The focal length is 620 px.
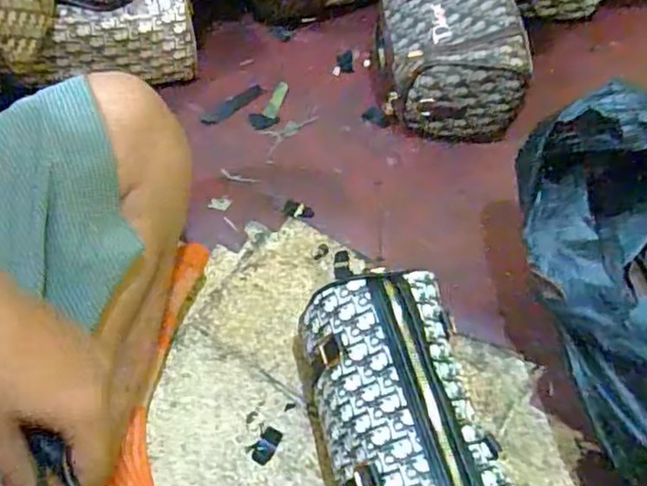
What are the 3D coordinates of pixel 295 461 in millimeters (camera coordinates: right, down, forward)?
(-26, 201, 568)

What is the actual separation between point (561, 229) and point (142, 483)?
17.60 inches

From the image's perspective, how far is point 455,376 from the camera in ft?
1.683

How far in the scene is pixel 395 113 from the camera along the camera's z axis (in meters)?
0.783

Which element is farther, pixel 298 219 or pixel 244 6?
pixel 244 6

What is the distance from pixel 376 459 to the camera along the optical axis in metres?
0.460

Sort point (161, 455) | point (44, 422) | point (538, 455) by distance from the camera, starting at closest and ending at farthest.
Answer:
point (44, 422) → point (161, 455) → point (538, 455)

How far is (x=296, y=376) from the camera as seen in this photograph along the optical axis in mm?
613

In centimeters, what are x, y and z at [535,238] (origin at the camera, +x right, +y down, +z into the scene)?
(20.2, -0.4, 61.7)

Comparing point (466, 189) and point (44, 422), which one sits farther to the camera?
point (466, 189)

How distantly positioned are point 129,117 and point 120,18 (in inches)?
11.76

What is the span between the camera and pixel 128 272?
1.463 ft

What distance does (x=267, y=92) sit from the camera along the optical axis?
2.647ft

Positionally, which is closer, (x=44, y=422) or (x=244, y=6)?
(x=44, y=422)

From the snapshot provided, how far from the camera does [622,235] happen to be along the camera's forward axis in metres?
0.606

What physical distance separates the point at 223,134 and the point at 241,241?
0.155m

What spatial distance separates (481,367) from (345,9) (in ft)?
1.751

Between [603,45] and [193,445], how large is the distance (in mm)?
841

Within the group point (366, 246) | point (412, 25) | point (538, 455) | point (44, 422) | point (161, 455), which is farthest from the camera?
point (412, 25)

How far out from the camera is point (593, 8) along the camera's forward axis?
0.929 metres

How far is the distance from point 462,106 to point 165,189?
401mm

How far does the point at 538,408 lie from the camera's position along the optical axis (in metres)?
0.634

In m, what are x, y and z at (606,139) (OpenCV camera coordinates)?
(0.250, -0.091, 0.580)
